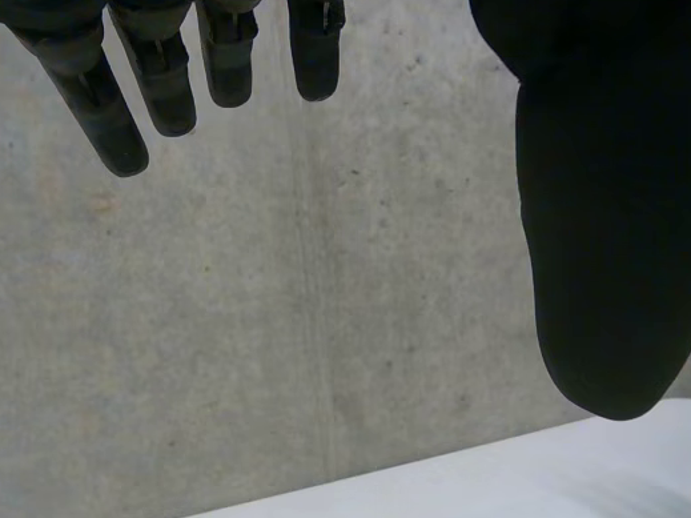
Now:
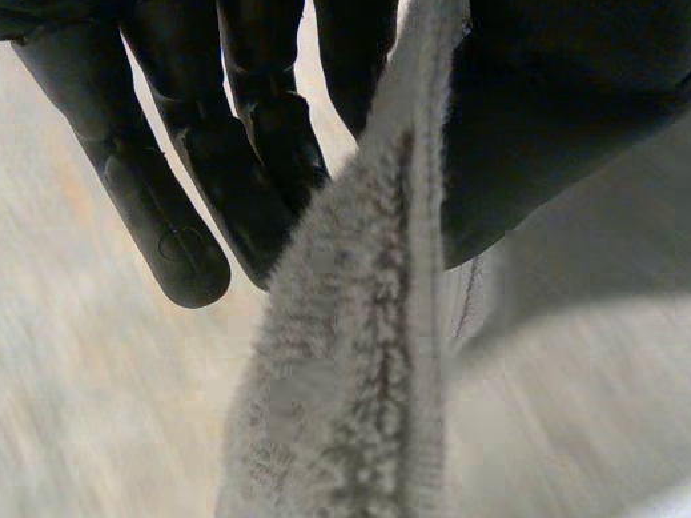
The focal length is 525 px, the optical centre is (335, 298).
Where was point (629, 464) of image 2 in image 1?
[380, 421]
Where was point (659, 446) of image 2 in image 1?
[406, 415]
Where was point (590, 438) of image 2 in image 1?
[359, 395]
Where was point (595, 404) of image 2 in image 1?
[373, 371]
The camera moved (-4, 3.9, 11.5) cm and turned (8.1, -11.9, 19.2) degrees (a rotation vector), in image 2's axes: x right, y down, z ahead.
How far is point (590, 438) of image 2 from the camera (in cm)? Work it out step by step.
Same point in image 1: (359, 395)
Lens distortion: small
Without the rotation = (359, 395) rotated by (-8.1, 11.9, -19.2) degrees = (518, 445)
Shift in x = 518 − 590 = -72 px
Pixels from centre = 518 − 335 = 183 px
Depth = (focal length × move right − pixels from centre × move ahead) / shift = (525 × (-4) − 183 × 11.5) / (-72) = (-2100 − 2104.5) / (-72) = -4204.5 / (-72) = 58.4 cm
